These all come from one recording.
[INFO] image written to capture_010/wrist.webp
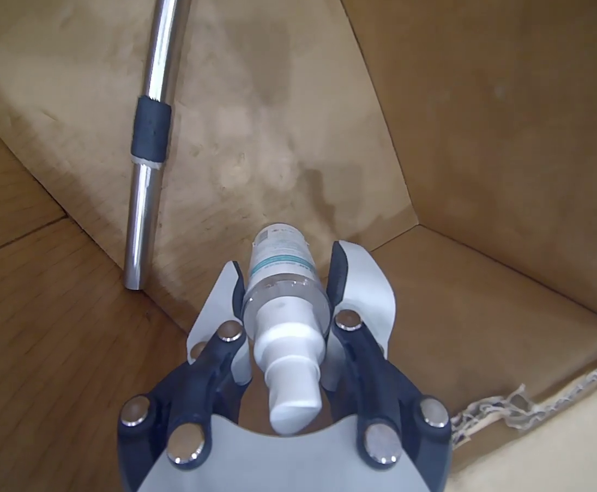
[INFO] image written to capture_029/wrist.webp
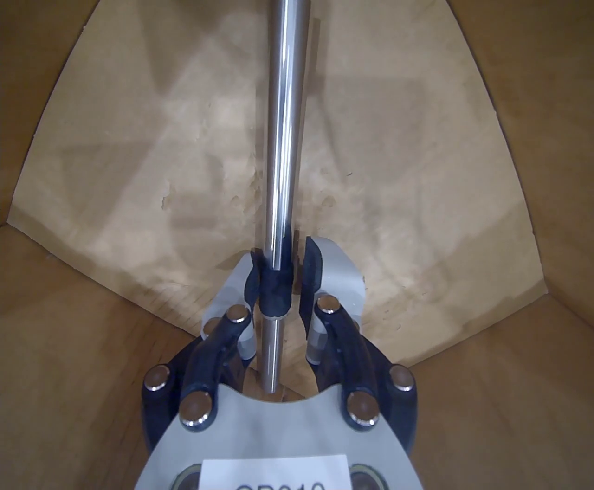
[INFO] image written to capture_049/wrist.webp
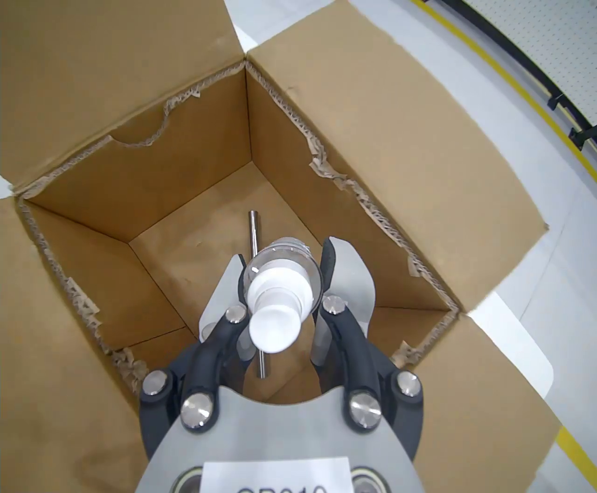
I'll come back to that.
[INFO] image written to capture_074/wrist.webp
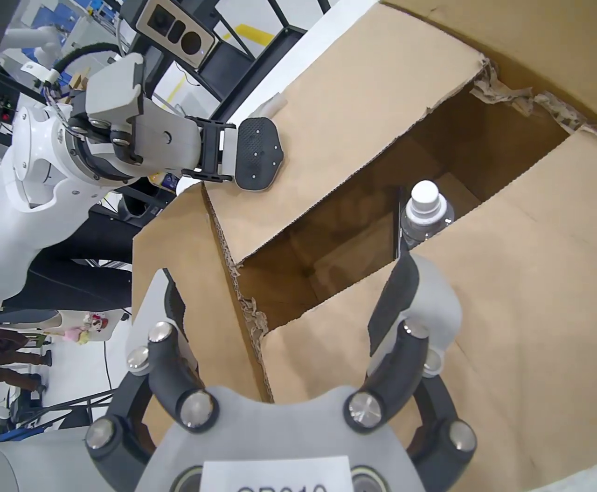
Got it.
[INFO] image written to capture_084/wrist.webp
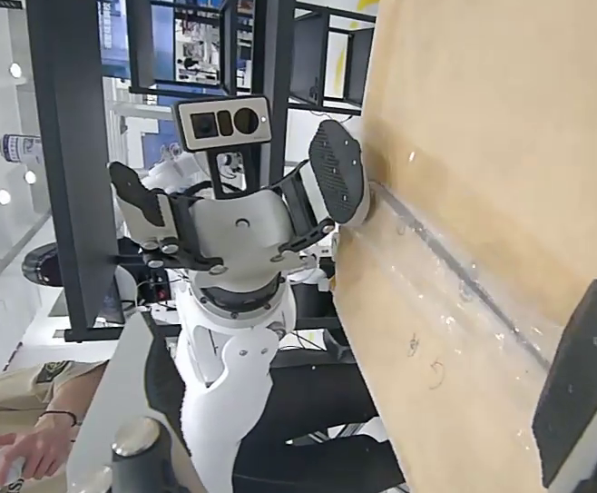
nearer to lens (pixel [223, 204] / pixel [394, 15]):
Pixel [394, 15].
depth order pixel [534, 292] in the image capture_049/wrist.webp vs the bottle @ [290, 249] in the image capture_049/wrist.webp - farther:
Pixel [534, 292] in the image capture_049/wrist.webp.
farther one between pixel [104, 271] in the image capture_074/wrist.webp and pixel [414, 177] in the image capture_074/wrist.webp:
Pixel [104, 271] in the image capture_074/wrist.webp.
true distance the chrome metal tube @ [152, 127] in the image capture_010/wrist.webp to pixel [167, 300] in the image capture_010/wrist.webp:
12.9cm.
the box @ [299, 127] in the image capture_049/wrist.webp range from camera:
20.1cm.
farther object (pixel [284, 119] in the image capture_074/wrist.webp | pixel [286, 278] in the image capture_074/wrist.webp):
Pixel [286, 278] in the image capture_074/wrist.webp.
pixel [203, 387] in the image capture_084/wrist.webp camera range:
43.0cm.
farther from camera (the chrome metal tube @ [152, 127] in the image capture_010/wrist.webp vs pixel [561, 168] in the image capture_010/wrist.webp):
The chrome metal tube @ [152, 127] in the image capture_010/wrist.webp.
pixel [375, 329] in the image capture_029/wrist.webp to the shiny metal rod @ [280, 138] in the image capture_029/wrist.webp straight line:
14.6cm.
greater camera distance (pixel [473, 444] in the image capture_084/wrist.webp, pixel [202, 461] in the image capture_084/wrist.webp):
Pixel [202, 461] in the image capture_084/wrist.webp.
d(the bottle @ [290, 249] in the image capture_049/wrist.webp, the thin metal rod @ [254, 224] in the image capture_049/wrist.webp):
23.1cm.
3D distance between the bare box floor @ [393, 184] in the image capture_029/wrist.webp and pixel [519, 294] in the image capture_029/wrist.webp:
13.6cm.
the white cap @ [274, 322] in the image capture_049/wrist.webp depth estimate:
7.1cm.
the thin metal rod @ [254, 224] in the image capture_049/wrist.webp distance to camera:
32.6cm.
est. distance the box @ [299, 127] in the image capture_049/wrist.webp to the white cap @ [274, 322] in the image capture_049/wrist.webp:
18.6cm.
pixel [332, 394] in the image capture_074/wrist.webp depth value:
6.1cm.
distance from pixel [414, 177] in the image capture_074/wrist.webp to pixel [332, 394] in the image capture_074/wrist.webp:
27.4cm.
